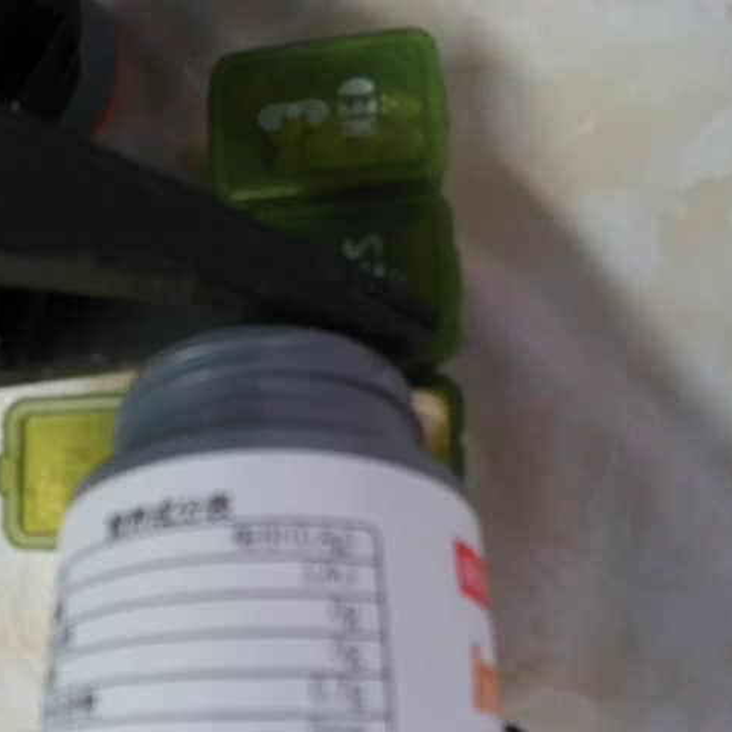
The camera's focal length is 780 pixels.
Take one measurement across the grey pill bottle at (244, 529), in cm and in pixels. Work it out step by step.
Physical size ~ 4.5 cm
Edge pixels: (63, 529), (479, 529)
Size in pixels = 479 - 63 = 416 px
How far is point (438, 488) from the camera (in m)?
0.078
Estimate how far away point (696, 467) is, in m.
0.124
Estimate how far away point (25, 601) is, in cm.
16.2
